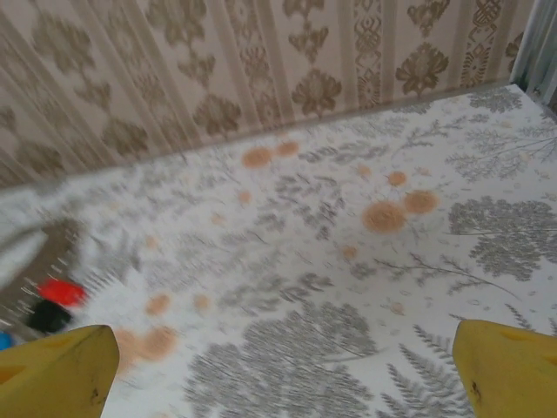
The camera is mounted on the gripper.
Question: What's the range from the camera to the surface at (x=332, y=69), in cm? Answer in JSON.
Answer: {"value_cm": 44.2}

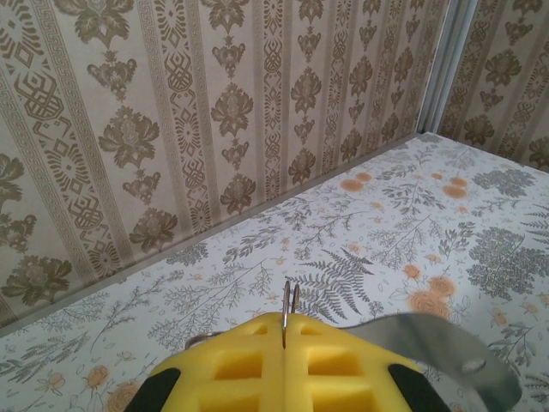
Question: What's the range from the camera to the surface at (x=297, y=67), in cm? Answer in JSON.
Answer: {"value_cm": 50.0}

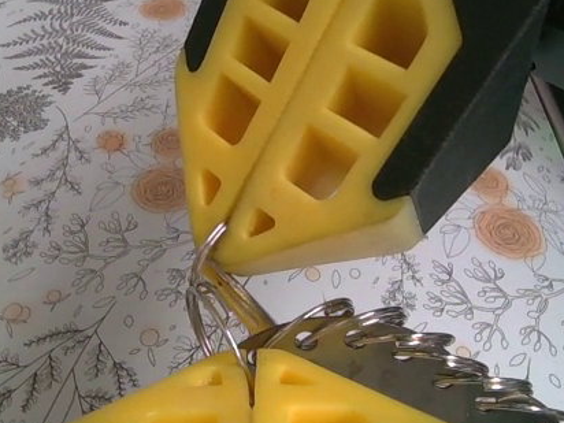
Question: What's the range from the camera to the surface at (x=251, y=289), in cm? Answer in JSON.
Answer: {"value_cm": 27.6}

